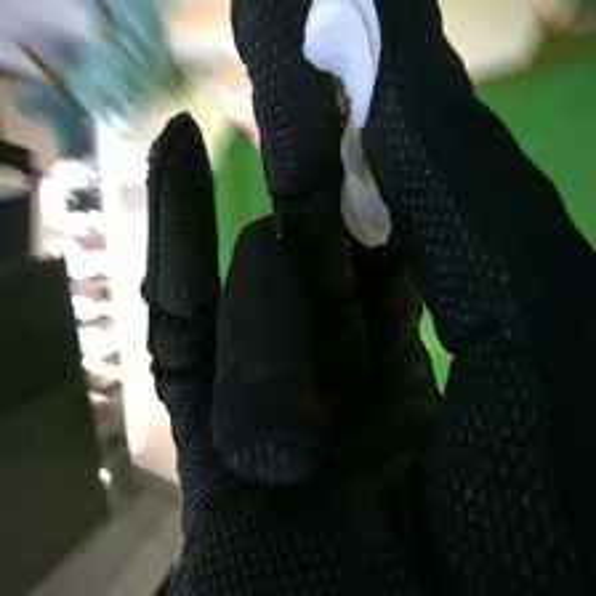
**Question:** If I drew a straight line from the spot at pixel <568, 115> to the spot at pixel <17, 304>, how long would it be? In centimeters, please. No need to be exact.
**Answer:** 109 centimeters

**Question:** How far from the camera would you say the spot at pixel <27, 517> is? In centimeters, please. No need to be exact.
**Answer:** 59 centimeters

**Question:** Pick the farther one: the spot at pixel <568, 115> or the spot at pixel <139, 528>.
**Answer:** the spot at pixel <139, 528>

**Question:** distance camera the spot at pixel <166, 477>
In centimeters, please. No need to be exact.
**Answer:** 375 centimeters

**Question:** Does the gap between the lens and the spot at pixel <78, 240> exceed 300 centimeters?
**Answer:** yes

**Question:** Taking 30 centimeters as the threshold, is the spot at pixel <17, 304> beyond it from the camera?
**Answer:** yes

